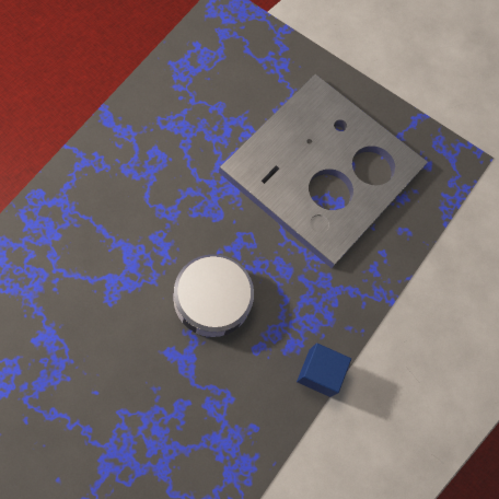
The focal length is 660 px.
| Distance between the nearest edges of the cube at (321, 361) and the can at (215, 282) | 75 mm |
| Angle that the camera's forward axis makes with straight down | 21 deg |
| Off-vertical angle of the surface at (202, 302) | 90 deg |
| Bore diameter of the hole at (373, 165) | 51 mm |
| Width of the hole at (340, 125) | 16 mm |
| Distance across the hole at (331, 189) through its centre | 52 mm |
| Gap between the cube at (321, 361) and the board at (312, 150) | 97 mm |
